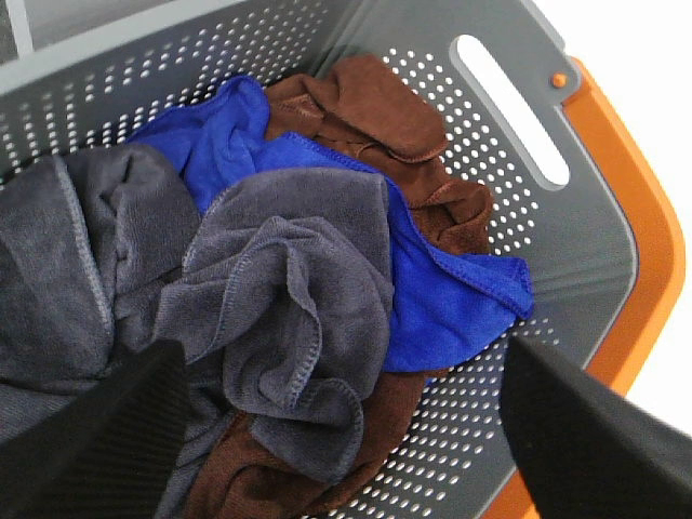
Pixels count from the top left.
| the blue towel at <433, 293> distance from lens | 35.9 cm |
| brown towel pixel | <373, 114> |
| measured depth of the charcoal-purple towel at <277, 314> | 28.8 cm |
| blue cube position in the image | can't see any blue cube |
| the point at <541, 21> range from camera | 30.3 cm |
